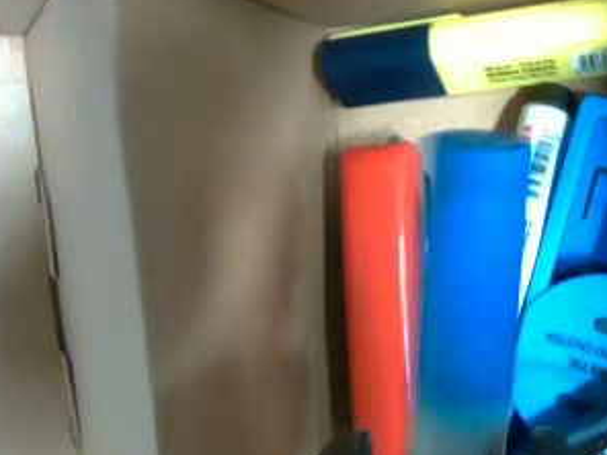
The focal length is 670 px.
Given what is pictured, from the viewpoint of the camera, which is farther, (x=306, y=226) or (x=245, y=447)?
(x=306, y=226)

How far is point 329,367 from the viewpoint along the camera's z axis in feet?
0.686

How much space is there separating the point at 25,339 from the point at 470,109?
175mm

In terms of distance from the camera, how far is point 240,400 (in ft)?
0.552

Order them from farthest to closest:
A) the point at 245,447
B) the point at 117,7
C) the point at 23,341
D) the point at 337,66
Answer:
the point at 23,341
the point at 337,66
the point at 245,447
the point at 117,7

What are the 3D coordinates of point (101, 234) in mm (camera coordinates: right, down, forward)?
(-43, 2, 157)

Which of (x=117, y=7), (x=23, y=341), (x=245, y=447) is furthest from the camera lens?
(x=23, y=341)

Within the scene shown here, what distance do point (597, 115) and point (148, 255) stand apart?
0.389 feet

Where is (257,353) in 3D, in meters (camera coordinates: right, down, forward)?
(-0.011, 0.032, 0.175)

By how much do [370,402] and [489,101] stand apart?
0.317ft

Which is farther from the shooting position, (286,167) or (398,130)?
(398,130)

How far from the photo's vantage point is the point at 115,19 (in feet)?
0.445

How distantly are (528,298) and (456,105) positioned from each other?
0.212ft

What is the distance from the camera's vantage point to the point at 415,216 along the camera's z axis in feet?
0.623

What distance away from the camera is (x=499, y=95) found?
19.6 centimetres

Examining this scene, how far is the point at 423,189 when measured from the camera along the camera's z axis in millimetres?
195

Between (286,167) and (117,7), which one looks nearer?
(117,7)

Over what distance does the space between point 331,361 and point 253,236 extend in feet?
0.188

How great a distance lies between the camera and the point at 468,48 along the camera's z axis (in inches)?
7.03

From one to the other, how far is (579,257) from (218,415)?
10.3 cm

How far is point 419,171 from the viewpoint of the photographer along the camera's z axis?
0.192 meters

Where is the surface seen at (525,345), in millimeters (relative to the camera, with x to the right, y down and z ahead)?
(62, 33, 177)

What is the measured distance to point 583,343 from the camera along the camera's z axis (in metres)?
0.170
